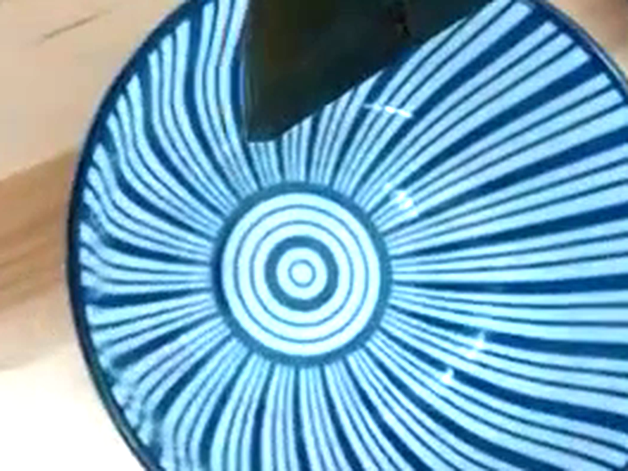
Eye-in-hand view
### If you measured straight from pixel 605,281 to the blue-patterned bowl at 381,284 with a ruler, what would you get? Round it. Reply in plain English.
The vector from pixel 605,281 to the blue-patterned bowl at 381,284 has a length of 0.05 m.

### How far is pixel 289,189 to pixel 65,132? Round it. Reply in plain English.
distance from pixel 289,189 to pixel 65,132 is roughly 0.06 m

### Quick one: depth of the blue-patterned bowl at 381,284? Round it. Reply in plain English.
The camera is separated from the blue-patterned bowl at 381,284 by 0.19 m.

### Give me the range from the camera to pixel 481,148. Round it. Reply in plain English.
In camera coordinates, pixel 481,148 has a depth of 0.19 m.

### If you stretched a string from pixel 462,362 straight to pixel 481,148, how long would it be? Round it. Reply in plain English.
The straight-line distance between pixel 462,362 and pixel 481,148 is 0.05 m.

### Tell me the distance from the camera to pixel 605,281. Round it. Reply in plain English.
Looking through the camera, pixel 605,281 is about 0.18 m away.

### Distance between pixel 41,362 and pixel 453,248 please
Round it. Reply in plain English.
Straight-line distance, pixel 41,362 to pixel 453,248: 0.10 m.

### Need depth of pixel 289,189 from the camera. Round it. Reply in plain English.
In this image, the depth of pixel 289,189 is roughly 0.19 m.

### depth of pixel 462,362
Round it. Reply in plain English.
Pixel 462,362 is at a depth of 0.18 m.

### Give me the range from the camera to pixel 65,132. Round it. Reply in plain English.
Judging by eye, pixel 65,132 is 0.20 m from the camera.

